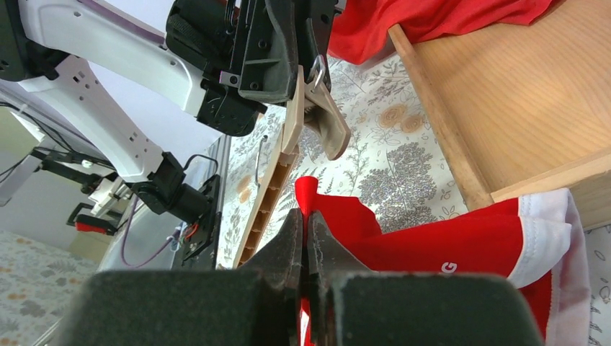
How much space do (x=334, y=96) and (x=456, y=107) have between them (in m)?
0.24

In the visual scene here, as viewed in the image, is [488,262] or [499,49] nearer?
[488,262]

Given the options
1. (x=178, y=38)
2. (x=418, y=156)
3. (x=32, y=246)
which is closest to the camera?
(x=178, y=38)

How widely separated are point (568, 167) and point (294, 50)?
0.17 m

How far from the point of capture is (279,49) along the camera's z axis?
20.3cm

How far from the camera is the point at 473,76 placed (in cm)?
33.6

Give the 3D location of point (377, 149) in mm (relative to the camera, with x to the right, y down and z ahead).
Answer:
(84, -33, 381)

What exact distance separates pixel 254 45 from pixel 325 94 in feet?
0.29

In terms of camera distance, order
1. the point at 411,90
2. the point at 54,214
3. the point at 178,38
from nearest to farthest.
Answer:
the point at 178,38 → the point at 411,90 → the point at 54,214

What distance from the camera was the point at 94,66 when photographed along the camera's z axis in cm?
69.8

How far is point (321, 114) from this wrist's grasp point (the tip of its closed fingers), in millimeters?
55

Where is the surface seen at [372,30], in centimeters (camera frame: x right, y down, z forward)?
(9.8, -22.1, 47.1)

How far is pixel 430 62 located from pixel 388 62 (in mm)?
90

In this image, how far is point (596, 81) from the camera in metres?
0.24

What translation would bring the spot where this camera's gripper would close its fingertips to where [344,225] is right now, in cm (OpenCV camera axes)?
(1.9, 0.8, 1.0)

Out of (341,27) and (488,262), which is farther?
(341,27)

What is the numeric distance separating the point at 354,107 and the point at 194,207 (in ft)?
1.12

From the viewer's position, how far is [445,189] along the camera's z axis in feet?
0.93

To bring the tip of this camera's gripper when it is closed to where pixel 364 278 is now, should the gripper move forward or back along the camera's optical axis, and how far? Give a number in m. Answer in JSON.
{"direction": "back", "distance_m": 0.116}

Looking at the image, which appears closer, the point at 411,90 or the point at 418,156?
the point at 418,156

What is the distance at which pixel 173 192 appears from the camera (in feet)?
1.79

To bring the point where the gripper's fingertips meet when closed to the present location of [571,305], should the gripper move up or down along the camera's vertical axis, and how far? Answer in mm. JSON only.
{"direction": "down", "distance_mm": 53}

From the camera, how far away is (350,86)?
1.704 feet

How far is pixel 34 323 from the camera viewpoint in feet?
5.78

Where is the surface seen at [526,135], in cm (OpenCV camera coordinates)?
(18.0, -3.4, 25.6)

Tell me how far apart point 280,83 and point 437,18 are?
1.134 feet

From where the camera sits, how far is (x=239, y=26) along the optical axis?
234mm
